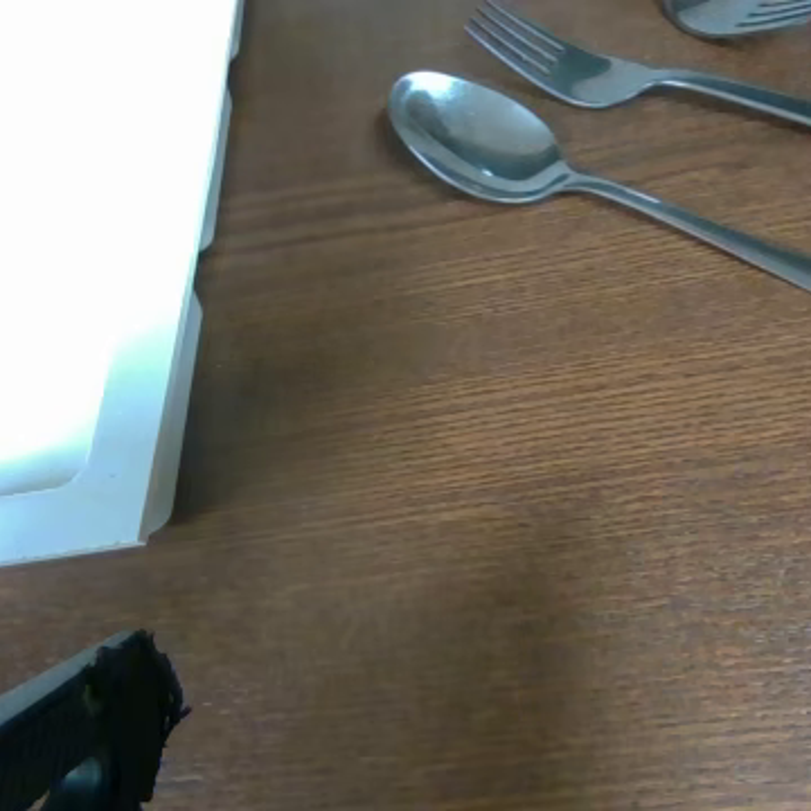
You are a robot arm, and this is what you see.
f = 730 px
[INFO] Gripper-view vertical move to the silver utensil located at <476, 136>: up
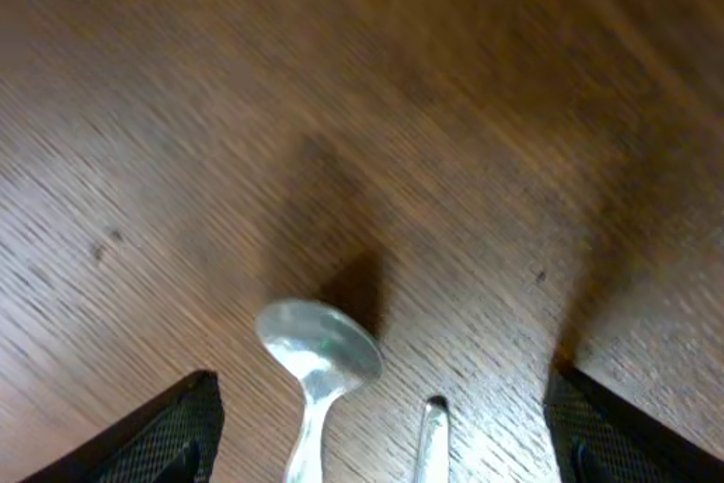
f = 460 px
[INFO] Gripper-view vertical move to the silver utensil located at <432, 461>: down
